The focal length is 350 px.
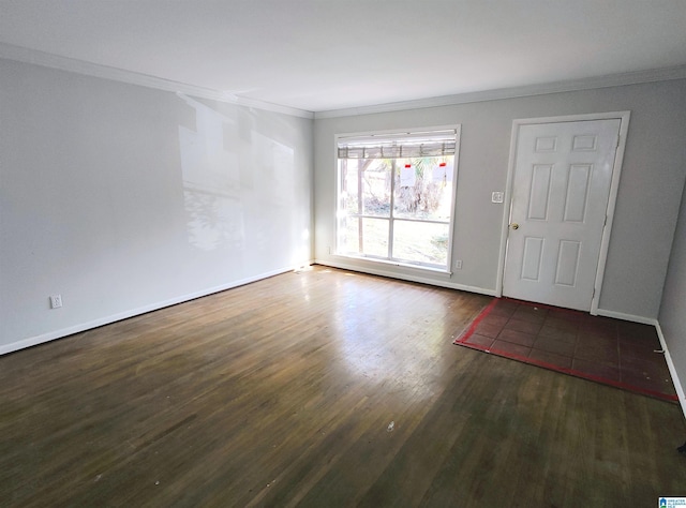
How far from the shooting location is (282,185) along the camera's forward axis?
521 centimetres

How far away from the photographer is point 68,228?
3141 mm

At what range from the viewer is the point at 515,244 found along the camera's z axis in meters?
4.23

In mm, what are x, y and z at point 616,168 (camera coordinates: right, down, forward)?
(2747, -855, 3529)

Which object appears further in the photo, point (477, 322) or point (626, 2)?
point (477, 322)

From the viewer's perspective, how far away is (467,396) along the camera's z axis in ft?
7.98

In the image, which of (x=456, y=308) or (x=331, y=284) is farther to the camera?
(x=331, y=284)

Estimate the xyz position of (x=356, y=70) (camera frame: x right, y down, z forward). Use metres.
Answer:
(0.12, -1.68, 3.22)

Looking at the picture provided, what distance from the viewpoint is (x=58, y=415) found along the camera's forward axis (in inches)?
86.7

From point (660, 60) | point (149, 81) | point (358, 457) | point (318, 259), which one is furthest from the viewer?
point (318, 259)

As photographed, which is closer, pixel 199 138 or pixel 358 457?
pixel 358 457

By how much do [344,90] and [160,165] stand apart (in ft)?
7.14

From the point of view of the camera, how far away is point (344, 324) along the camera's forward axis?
3.59m

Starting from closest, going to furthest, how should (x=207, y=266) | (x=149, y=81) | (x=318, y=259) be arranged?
(x=149, y=81) < (x=207, y=266) < (x=318, y=259)

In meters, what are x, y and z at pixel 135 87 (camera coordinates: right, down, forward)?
(-2.02, -1.62, 3.42)

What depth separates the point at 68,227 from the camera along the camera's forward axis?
3.14 meters

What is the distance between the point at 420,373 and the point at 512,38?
2518 mm

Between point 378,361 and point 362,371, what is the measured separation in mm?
202

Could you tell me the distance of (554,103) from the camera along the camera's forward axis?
376 centimetres

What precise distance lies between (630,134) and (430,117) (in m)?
2.09

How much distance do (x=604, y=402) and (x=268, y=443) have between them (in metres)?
2.21

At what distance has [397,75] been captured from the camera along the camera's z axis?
11.1 ft

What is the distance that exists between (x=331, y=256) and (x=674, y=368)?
14.1 ft
